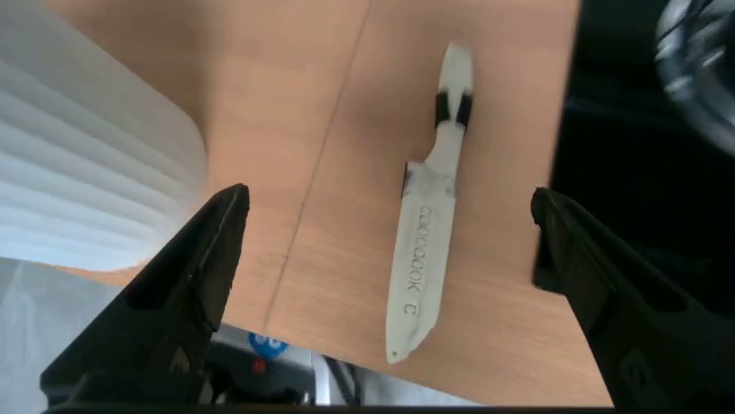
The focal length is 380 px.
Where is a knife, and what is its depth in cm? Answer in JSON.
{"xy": [431, 247], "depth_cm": 30.8}
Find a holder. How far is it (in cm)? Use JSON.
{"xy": [92, 173], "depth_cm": 23.0}
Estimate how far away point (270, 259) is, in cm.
33.1
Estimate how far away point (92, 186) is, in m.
0.23
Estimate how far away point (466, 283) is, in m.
0.32
